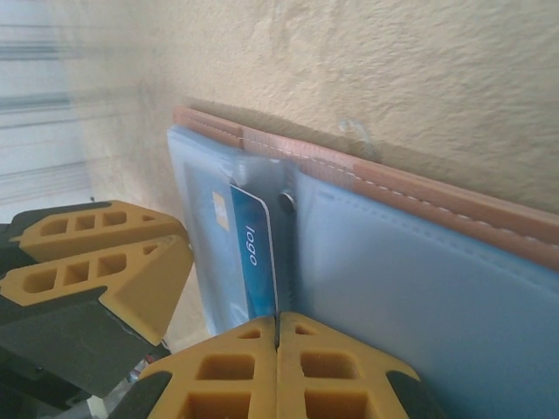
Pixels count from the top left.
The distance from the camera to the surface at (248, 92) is 10.2 centimeters.
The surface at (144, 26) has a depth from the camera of 16.1 centimeters.
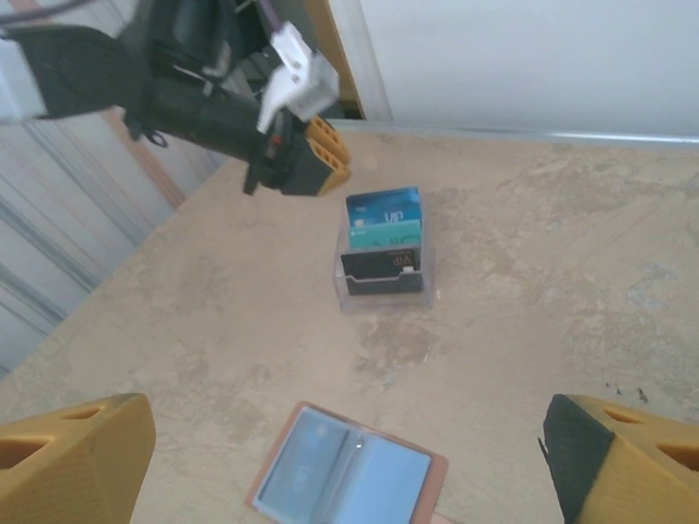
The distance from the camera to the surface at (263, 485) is 39.0 centimeters.
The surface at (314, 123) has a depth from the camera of 41.3 centimeters.
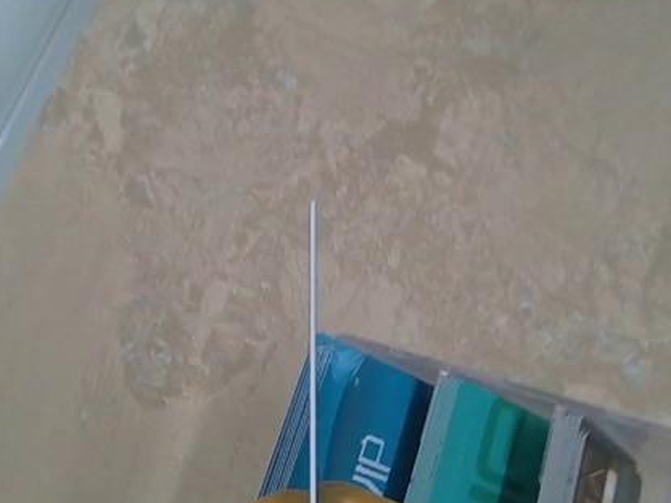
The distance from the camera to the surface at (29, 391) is 28.9 centimeters.
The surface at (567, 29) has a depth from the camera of 29.7 centimeters.
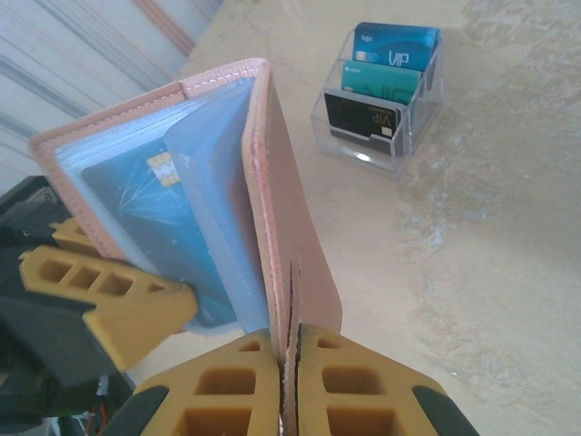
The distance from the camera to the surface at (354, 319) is 32.6 centimeters.
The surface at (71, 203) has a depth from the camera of 12.7 centimeters.
